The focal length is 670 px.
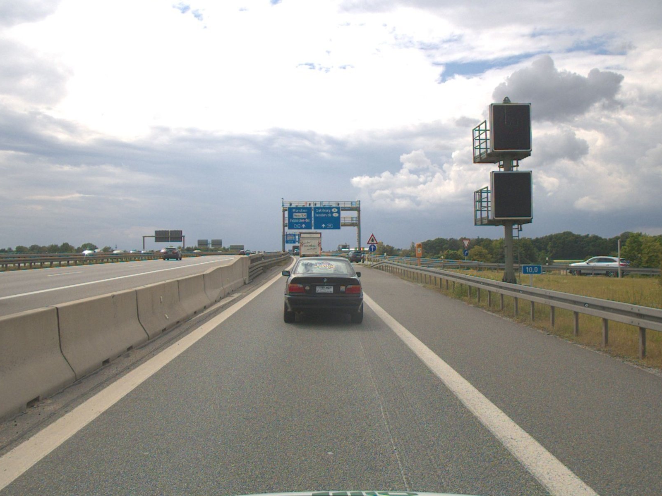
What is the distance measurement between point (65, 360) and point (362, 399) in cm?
339

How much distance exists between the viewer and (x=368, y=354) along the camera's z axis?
32.5 feet

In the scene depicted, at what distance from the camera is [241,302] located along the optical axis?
19337 millimetres

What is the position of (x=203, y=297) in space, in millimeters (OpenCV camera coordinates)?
(-3331, 1227, 17462)

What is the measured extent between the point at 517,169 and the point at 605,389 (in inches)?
720

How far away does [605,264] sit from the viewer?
53.0 meters

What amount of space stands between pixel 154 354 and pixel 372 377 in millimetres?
3400

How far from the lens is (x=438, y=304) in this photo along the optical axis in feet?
63.5

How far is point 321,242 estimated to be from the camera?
66.7m

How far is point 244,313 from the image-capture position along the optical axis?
1595cm

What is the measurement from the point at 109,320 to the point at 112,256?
59081 mm

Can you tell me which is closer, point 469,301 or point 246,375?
point 246,375

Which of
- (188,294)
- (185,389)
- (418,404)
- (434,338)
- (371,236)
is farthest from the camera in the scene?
(371,236)

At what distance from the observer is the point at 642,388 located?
7.64 meters

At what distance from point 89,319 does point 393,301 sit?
500 inches

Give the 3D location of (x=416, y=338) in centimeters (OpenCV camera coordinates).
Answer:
(150, 151, 1169)

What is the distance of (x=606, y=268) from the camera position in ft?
162

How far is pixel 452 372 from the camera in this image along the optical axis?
27.7ft

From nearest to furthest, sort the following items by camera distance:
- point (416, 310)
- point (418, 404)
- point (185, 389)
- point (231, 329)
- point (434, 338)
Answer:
1. point (418, 404)
2. point (185, 389)
3. point (434, 338)
4. point (231, 329)
5. point (416, 310)

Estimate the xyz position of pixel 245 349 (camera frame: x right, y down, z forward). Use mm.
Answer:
(-1310, 1476, 10204)

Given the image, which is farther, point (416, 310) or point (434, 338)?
point (416, 310)

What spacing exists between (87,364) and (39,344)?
3.71 ft

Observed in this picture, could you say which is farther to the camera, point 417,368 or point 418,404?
point 417,368
